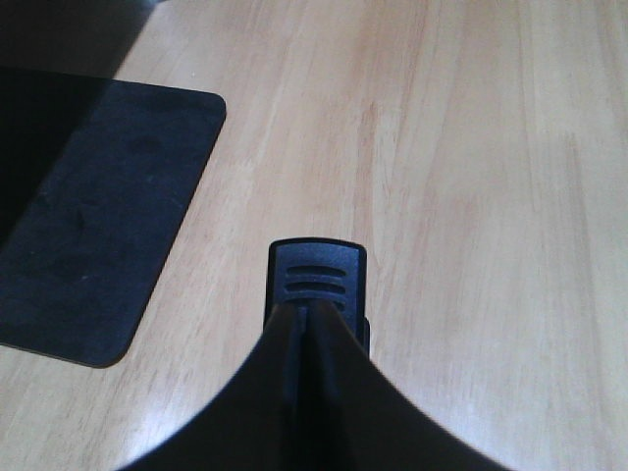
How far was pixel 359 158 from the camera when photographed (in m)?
0.291

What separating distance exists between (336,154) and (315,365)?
21.7cm

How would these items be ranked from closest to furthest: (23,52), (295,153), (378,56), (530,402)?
(530,402), (295,153), (378,56), (23,52)

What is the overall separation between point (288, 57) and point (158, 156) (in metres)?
0.124

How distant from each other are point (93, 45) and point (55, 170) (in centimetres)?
13.9

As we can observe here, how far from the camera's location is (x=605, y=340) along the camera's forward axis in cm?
22.2

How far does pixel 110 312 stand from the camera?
24.7 centimetres

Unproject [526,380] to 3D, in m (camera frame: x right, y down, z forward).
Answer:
(0.099, 0.074, 0.217)

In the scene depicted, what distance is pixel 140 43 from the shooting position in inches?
15.00

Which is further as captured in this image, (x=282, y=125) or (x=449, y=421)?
(x=282, y=125)

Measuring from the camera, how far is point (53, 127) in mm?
320

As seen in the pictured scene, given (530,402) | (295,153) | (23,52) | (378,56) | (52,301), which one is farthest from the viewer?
(23,52)

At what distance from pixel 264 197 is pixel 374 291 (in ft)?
0.282

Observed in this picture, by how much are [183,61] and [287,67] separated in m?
0.082

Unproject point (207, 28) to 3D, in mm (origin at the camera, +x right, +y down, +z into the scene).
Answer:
(-74, -145, 380)

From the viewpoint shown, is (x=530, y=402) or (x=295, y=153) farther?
(x=295, y=153)

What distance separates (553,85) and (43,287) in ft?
1.049

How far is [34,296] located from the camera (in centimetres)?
25.7

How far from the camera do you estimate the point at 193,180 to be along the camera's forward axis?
0.925 ft

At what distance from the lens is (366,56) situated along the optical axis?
0.340 metres

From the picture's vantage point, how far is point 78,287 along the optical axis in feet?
0.839

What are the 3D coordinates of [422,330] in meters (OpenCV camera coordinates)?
(0.057, 0.056, 0.234)
